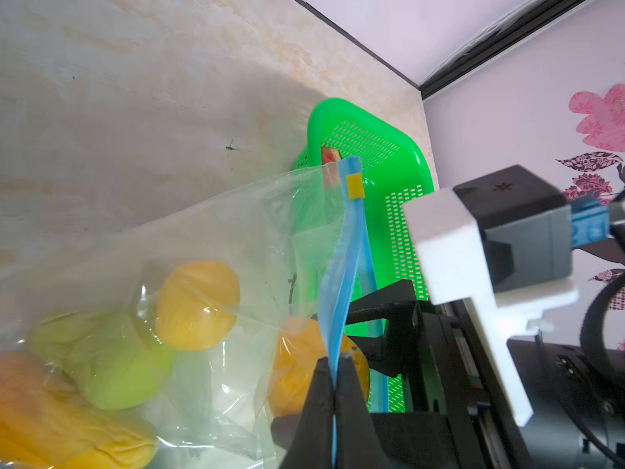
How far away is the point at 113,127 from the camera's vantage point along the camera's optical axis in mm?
254

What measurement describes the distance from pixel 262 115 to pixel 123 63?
0.151 m

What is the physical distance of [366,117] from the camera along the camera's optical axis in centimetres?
34.9

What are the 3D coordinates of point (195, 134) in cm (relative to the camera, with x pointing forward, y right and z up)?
(30.0, -13.1, 10.6)

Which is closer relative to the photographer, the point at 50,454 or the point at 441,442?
the point at 441,442

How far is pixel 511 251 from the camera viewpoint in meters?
0.073

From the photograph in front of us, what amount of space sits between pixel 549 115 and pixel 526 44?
17.6cm

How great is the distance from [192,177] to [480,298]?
0.288m

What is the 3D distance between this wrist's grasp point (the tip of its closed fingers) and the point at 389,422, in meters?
0.036

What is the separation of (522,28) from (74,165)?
865 mm

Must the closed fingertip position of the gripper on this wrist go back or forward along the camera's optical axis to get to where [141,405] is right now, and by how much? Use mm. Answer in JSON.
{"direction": "forward", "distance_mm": 118}

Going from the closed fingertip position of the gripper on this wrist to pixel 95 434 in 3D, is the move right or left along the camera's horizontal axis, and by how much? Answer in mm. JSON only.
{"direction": "left", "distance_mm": 149}

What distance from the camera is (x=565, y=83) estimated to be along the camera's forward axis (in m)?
0.517

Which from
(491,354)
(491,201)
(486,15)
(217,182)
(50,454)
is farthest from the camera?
(486,15)

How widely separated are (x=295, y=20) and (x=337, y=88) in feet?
0.402

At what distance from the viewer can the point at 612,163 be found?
468 millimetres

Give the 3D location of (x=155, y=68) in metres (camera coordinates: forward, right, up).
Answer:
(0.286, -0.167, 0.167)

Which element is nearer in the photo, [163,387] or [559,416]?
[559,416]

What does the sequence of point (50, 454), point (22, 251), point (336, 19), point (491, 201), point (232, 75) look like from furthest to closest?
point (336, 19), point (232, 75), point (22, 251), point (50, 454), point (491, 201)

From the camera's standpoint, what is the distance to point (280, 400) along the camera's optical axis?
0.430 ft

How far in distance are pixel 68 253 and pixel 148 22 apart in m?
0.239

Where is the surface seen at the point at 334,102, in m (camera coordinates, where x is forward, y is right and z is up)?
(0.309, 0.028, 0.149)

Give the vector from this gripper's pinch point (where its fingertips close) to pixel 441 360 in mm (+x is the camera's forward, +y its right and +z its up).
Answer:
(22, 53, -7)

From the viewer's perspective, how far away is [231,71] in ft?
1.124

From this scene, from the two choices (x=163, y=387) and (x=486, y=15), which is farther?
(x=486, y=15)

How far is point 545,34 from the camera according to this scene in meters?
0.538

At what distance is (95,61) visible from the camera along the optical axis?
254mm
